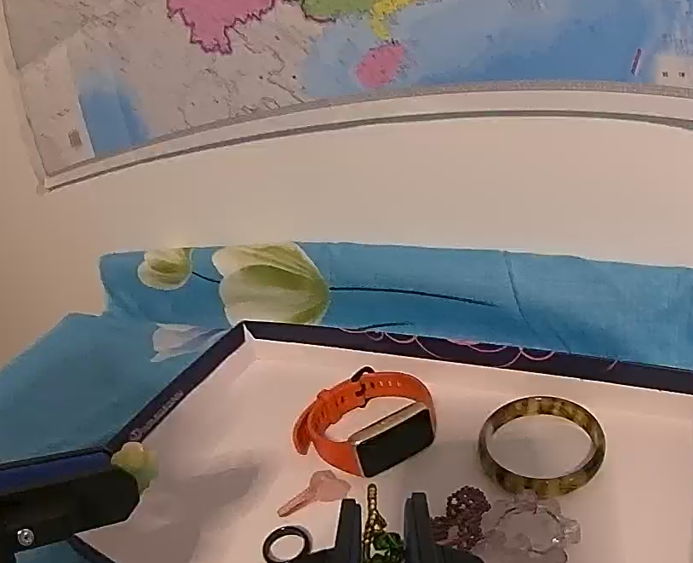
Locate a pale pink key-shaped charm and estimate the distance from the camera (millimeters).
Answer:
(312, 491), 234 millimeters

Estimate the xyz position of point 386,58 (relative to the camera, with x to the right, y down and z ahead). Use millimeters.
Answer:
(24, -150, 324)

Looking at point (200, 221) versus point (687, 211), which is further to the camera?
point (200, 221)

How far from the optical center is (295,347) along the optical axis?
0.337 metres

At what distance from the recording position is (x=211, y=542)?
0.219 meters

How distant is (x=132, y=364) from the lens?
0.399 m

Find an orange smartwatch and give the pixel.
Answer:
[367,431]

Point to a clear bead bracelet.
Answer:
[533,533]

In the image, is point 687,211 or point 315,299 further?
point 315,299

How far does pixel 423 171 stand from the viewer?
0.350m

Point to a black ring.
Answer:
(288, 549)

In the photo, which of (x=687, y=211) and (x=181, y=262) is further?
(x=181, y=262)

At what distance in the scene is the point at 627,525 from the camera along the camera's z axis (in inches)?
6.94

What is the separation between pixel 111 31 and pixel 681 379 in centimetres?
53.5

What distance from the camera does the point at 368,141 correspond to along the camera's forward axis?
36.1cm

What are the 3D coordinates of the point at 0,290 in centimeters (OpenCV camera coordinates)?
(-69.4, -1.8, 88.6)

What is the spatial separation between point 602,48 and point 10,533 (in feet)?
1.116

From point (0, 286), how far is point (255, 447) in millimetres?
883

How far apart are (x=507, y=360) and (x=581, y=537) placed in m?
0.105

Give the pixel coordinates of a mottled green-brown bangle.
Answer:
[541, 452]

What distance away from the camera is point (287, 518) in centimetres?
22.4

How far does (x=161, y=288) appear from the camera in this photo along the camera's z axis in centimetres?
51.5
